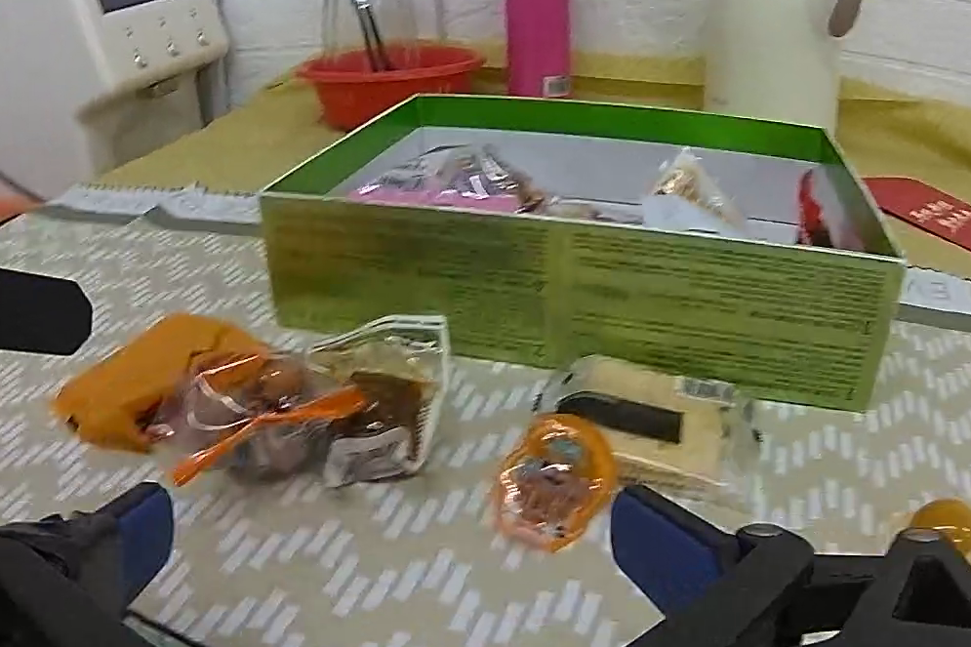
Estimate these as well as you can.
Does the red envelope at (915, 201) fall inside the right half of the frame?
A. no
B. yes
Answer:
B.
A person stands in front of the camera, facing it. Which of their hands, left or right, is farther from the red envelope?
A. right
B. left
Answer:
A.
